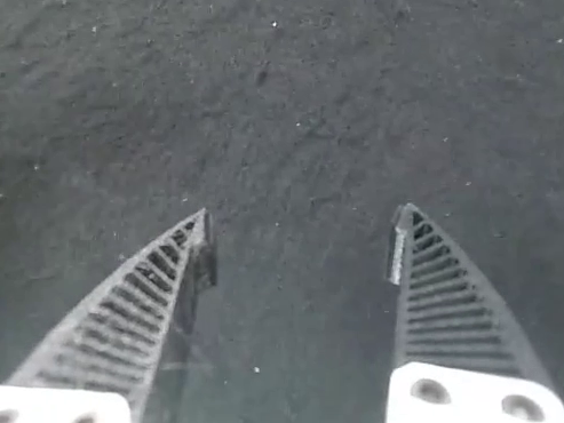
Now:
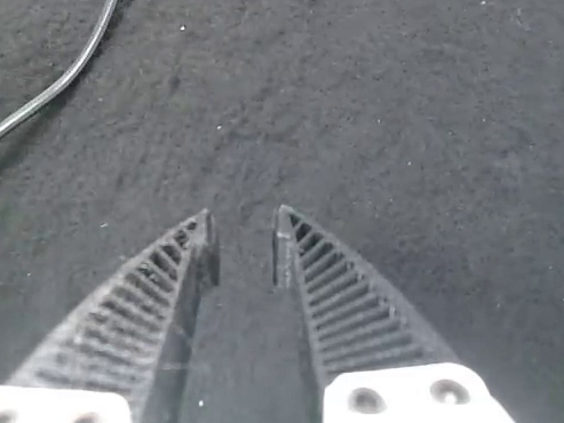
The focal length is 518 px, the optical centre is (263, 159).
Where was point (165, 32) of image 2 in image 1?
[258, 25]
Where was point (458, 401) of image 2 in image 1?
[529, 419]
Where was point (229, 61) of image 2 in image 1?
[314, 62]
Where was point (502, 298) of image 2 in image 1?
[536, 319]
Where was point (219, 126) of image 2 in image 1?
[298, 123]
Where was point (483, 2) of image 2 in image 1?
[560, 40]
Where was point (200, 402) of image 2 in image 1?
[256, 369]
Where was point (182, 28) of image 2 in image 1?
[274, 23]
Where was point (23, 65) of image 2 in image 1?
[123, 38]
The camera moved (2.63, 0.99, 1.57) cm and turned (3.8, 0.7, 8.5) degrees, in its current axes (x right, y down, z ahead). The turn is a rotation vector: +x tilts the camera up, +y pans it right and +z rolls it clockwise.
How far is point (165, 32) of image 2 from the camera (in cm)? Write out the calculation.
Match in image 1: (258, 25)
Lens distortion: small
Corrected for the turn = (258, 25) rotated by (-3.8, -0.7, -8.5) degrees = (235, 64)
Disparity in x = 235 - 165 = 70 px
Pixels from centre = 235 - 263 = -28 px
Depth = (focal length * move right - pixels from centre * move ahead) / disparity = (518 * 2.63 - (-28) * 1.57) / 70 = (1362.34 - (-43.96)) / 70 = 1406.3 / 70 = 20.1 cm
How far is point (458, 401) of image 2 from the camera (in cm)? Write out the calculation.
Match in image 1: (529, 419)
Lens distortion: small
Corrected for the turn = (529, 419) rotated by (-3.8, -0.7, -8.5) degrees = (569, 418)
Disparity in x = 569 - 458 = 111 px
Pixels from centre = 569 - 263 = 306 px
Depth = (focal length * move right - pixels from centre * move ahead) / disparity = (518 * 2.63 - 306 * 1.57) / 111 = (1362.34 - 480.42) / 111 = 881.92 / 111 = 7.9 cm
